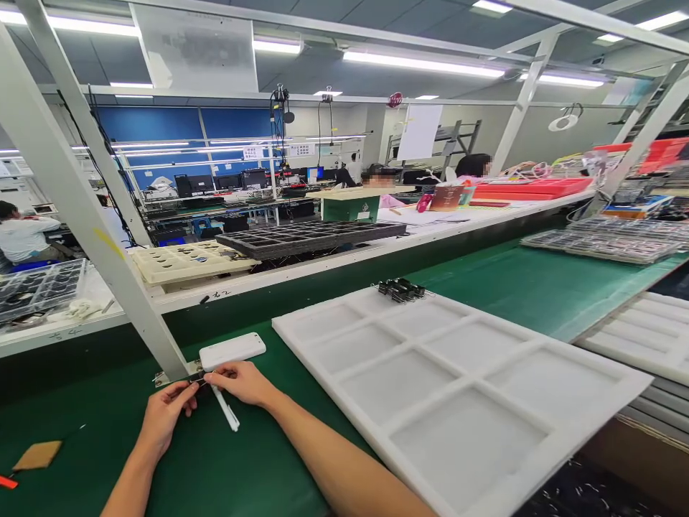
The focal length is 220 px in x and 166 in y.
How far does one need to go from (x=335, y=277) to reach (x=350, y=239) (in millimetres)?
762

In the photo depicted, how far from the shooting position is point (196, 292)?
37.9cm

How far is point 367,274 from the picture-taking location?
1526mm

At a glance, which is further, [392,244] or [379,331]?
[392,244]

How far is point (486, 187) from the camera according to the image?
144.3 centimetres

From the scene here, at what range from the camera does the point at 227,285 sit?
42.6 cm

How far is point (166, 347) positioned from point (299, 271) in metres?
0.346

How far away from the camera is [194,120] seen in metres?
3.594

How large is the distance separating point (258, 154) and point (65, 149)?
3701 mm

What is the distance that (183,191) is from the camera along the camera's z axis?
285.9cm

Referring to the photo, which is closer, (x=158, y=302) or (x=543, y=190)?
(x=158, y=302)

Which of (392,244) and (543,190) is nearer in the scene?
(392,244)

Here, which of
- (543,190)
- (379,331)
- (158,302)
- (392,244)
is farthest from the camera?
(543,190)

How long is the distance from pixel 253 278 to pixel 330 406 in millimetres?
332

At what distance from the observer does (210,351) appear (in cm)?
45.4

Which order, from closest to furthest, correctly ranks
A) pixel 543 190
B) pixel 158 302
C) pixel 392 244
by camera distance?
pixel 158 302 < pixel 392 244 < pixel 543 190

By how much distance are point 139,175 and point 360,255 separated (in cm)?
379.9

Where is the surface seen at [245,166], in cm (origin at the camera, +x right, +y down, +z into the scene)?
(-142.7, -185.8, 311.0)

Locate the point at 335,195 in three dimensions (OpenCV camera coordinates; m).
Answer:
(-0.033, -0.288, 0.810)

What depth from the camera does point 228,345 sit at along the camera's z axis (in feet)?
1.580

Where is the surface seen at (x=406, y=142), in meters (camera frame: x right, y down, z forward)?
(0.262, -0.700, 1.191)

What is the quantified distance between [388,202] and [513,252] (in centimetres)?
86.0

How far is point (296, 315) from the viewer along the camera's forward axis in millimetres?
614
